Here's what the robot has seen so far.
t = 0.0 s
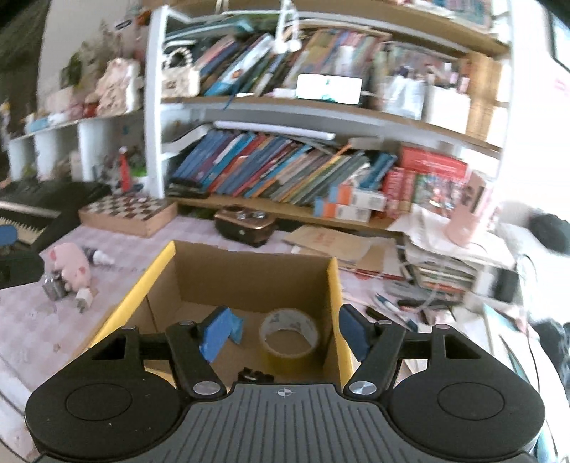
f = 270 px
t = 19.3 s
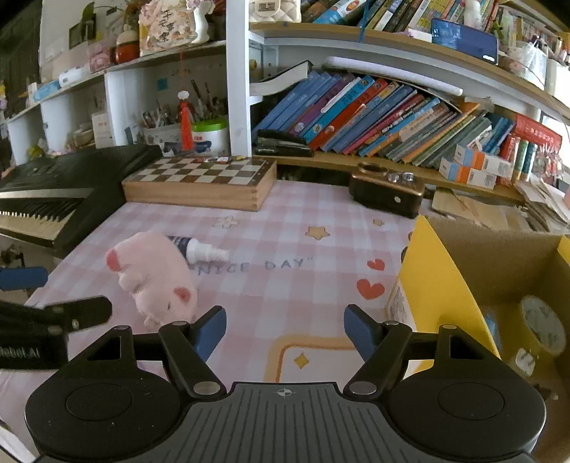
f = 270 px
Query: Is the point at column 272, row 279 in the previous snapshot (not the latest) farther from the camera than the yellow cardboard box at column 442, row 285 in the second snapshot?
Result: Yes.
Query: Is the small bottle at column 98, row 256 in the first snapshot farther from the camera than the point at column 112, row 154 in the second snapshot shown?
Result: No.
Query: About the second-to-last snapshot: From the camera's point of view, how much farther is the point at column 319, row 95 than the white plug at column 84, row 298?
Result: 0.202 m.
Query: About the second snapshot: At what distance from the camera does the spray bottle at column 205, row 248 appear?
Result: 0.316 m.
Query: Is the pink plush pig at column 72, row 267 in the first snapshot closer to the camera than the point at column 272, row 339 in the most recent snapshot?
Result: No.
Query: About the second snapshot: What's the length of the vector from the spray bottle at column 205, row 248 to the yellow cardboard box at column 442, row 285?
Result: 0.260 m.
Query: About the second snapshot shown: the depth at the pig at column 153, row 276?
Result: 0.225 m.
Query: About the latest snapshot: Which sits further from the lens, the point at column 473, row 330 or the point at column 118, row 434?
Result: The point at column 473, row 330.
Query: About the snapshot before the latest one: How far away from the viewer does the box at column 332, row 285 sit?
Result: 0.331 m.
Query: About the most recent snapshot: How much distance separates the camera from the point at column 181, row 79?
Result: 0.703 m.
